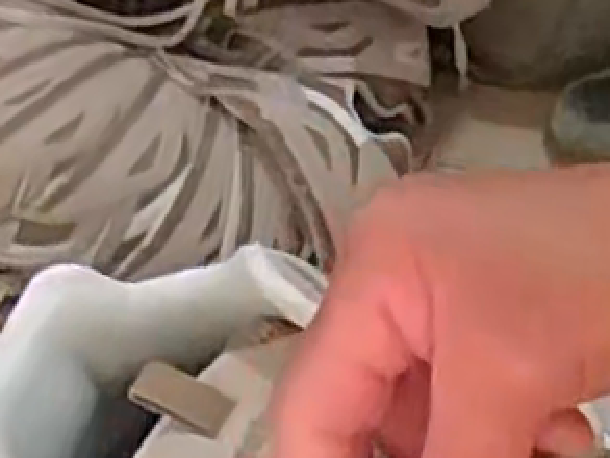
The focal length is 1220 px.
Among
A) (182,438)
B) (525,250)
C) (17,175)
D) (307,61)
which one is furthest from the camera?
(307,61)

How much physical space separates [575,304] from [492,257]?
18mm

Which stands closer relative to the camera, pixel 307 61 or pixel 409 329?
pixel 409 329

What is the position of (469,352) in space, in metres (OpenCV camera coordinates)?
(0.031, 0.023, 0.232)

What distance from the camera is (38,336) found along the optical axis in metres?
0.340

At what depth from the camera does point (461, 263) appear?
23.4 cm

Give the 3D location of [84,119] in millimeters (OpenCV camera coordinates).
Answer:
(-133, -67, 749)

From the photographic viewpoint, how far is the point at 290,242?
75.2 cm

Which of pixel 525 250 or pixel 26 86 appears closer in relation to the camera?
pixel 525 250

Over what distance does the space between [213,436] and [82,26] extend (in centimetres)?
54.4

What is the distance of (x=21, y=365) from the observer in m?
0.338

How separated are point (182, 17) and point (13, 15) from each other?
0.105 meters

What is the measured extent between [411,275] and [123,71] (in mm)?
557

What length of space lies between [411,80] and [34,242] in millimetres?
298

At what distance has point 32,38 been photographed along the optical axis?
765mm

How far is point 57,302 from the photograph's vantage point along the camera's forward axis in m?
0.342

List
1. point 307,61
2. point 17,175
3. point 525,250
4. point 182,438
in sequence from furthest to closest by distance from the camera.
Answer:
point 307,61 > point 17,175 > point 182,438 > point 525,250

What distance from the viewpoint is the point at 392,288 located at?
23.6 centimetres

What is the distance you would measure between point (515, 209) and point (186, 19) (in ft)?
1.935

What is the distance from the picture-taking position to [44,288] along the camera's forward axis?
1.121ft

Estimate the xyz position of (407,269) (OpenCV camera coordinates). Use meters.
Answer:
(0.020, 0.008, 0.236)

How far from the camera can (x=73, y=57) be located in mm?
766
